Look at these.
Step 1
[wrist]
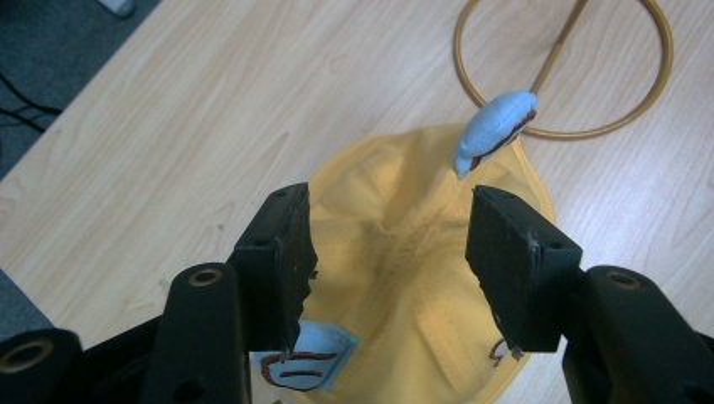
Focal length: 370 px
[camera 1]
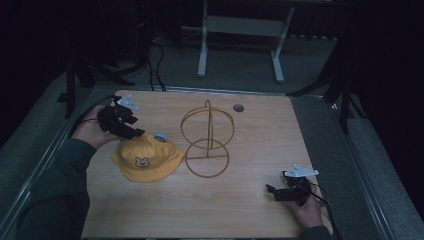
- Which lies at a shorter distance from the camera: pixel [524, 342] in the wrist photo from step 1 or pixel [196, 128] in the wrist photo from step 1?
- Pixel [524, 342] in the wrist photo from step 1, I think.
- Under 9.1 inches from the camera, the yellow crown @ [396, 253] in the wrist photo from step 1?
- yes
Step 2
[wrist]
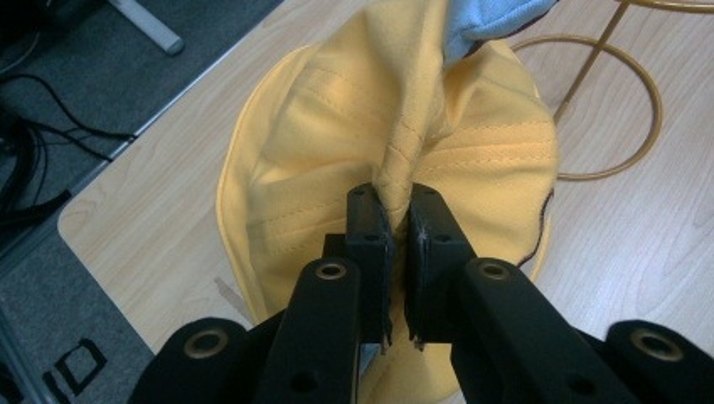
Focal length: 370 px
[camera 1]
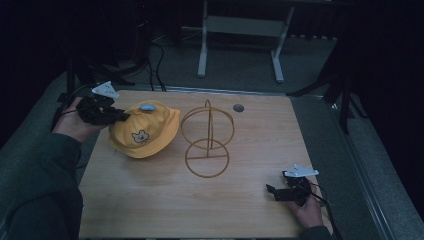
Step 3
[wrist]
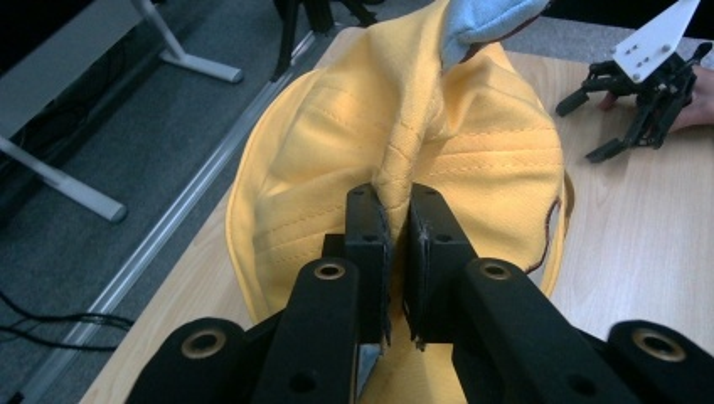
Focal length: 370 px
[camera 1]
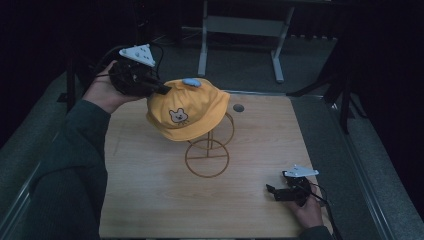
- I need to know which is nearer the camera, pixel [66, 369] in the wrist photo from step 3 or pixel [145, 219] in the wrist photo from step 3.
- The nearer one is pixel [66, 369] in the wrist photo from step 3.
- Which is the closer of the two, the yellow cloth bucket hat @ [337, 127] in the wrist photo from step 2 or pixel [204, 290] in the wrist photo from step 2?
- The nearer one is the yellow cloth bucket hat @ [337, 127] in the wrist photo from step 2.
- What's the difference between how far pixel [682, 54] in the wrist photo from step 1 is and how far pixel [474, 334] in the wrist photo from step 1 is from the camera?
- It's 4.4 inches deeper.
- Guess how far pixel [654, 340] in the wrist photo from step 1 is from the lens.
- I'd estimate 2.1 inches.
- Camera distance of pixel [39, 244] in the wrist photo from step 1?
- About 12.3 inches from the camera.
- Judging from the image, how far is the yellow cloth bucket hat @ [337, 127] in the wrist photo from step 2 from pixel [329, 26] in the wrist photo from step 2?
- 12.9 inches
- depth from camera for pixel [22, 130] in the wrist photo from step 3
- The camera is 64.0 inches from pixel [22, 130] in the wrist photo from step 3.
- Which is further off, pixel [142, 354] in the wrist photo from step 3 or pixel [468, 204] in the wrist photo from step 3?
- Pixel [142, 354] in the wrist photo from step 3 is more distant.
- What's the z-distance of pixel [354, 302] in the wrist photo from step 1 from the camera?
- I'd say 6.0 inches.
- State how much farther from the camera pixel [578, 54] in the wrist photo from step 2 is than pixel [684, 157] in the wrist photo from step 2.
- It's 1.9 inches farther away.
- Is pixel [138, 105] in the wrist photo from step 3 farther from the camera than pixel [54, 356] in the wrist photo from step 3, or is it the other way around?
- Pixel [138, 105] in the wrist photo from step 3 is farther.
